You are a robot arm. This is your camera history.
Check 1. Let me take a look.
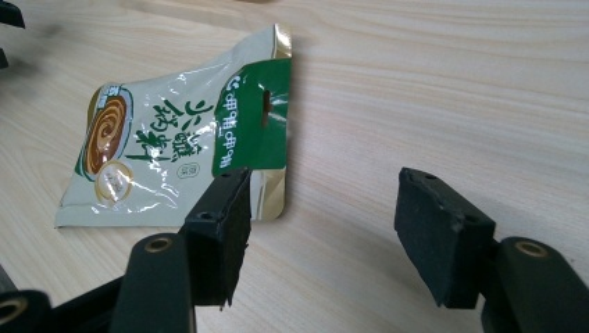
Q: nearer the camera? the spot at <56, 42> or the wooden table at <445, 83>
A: wooden table at <445, 83>
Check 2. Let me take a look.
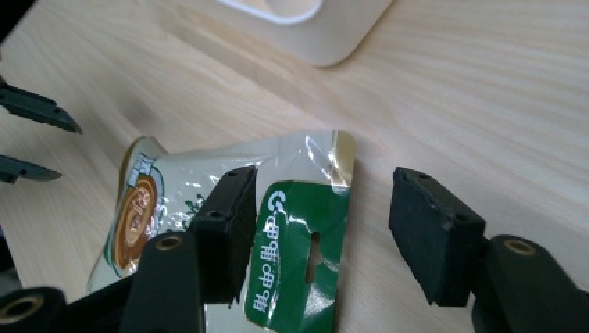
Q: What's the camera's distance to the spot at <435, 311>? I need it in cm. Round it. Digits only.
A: 13
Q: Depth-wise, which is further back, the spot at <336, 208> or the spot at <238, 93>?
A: spot at <238, 93>
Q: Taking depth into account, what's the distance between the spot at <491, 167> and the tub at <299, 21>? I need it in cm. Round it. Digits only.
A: 11
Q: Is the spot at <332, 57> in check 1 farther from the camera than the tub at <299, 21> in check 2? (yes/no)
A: yes
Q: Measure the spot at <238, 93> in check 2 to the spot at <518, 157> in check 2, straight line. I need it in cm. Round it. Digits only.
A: 17
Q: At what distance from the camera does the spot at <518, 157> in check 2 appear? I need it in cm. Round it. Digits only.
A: 13
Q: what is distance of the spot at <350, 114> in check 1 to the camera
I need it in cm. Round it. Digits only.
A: 17
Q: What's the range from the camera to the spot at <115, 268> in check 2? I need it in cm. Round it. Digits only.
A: 19
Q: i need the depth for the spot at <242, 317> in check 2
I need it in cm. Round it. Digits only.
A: 16
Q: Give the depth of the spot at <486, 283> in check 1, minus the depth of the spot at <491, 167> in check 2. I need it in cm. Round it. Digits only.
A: -7
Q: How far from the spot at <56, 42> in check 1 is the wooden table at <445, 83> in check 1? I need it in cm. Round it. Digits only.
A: 42
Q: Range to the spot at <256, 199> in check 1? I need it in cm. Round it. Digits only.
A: 16
